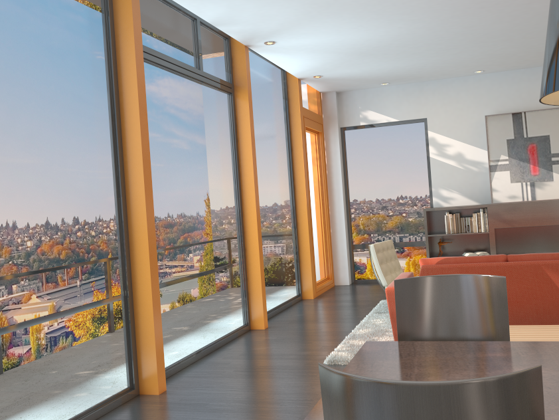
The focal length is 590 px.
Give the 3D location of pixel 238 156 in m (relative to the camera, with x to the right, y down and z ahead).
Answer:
(-0.46, -0.59, 6.55)

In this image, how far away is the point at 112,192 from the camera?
4377 millimetres

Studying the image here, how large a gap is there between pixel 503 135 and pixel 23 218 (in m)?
7.12

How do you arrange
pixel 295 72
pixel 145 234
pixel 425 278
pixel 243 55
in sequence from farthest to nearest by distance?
pixel 295 72 → pixel 243 55 → pixel 145 234 → pixel 425 278

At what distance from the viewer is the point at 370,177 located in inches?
377

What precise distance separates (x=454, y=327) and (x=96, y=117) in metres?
2.91

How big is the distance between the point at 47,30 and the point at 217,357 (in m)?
3.10

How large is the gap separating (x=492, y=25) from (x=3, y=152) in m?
5.15

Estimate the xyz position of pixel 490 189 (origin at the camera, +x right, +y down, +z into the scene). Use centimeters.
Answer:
(322, -31, 889)

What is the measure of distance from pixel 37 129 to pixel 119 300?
1.38 m

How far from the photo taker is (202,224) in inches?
225

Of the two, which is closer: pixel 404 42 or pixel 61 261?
pixel 61 261

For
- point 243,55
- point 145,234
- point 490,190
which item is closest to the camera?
point 145,234

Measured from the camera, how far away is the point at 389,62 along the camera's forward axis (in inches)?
306

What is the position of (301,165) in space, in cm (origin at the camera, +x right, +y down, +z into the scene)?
(32, -64, 837)

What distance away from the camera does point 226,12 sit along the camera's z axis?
17.8 feet

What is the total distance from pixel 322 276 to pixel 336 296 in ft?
2.71

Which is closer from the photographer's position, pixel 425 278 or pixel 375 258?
pixel 425 278

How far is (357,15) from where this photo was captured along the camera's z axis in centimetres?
572

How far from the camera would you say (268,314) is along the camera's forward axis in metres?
7.15

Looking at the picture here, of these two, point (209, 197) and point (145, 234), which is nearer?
point (145, 234)

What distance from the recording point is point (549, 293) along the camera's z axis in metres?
4.25

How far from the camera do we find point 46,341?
12.0 ft
